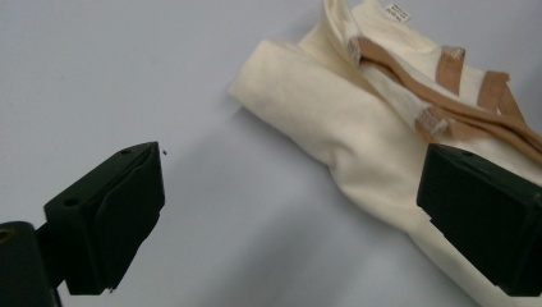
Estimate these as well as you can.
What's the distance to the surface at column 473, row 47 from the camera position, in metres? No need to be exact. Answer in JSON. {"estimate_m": 0.20}
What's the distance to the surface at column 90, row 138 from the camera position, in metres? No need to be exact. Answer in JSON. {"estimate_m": 0.17}
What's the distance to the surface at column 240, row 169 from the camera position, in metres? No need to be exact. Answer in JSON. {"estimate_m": 0.16}
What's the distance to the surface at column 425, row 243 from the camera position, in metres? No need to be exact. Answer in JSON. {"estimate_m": 0.14}
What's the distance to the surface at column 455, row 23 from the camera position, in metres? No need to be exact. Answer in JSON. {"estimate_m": 0.22}
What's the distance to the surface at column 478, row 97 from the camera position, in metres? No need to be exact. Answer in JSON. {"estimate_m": 0.18}
